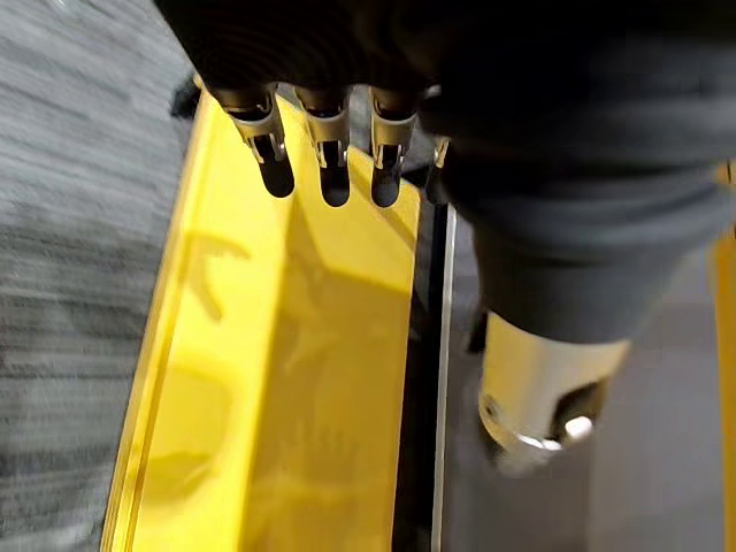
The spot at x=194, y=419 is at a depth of 0.396 metres.
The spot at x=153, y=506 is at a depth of 0.362 metres.
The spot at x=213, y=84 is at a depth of 0.076 metres.
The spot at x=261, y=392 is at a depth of 0.457 metres.
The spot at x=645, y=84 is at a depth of 0.063 metres.
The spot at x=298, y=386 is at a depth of 0.500 metres.
